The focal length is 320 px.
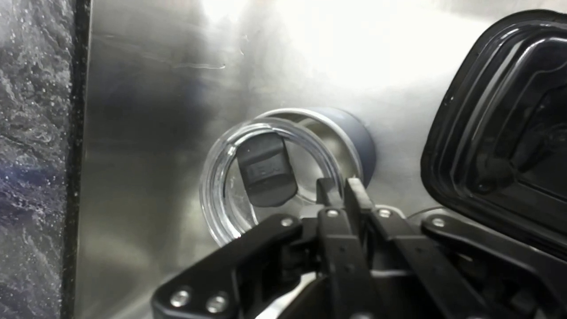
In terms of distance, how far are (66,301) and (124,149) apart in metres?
0.126

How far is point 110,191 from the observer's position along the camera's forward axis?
0.880 ft

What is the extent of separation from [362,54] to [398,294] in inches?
9.09

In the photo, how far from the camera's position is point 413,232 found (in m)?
0.112

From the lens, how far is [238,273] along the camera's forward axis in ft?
0.307

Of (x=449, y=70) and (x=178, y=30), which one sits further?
(x=178, y=30)

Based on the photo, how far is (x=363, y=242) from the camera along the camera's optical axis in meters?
0.131

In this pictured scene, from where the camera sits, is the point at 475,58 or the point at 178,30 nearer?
the point at 475,58

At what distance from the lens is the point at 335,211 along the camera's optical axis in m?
0.129

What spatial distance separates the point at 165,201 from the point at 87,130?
13.3cm

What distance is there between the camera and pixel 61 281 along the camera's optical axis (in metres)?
0.245

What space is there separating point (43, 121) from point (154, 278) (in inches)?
8.18

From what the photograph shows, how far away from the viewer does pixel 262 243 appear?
0.348 ft

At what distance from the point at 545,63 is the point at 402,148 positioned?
11.2 cm

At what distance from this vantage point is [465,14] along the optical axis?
244 millimetres

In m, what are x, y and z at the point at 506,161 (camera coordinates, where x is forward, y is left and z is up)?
(0.206, -0.142, 0.000)

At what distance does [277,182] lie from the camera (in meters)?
0.198

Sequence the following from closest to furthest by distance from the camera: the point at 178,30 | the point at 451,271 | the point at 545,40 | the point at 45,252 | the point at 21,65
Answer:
1. the point at 451,271
2. the point at 545,40
3. the point at 21,65
4. the point at 45,252
5. the point at 178,30

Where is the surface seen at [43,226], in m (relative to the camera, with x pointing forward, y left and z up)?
(0.239, 0.176, -0.048)

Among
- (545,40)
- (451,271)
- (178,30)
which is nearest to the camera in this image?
(451,271)

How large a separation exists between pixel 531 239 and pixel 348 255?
0.194 m

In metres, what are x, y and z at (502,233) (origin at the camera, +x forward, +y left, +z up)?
(0.247, -0.167, -0.055)

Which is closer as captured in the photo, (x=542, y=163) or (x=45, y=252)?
(x=542, y=163)
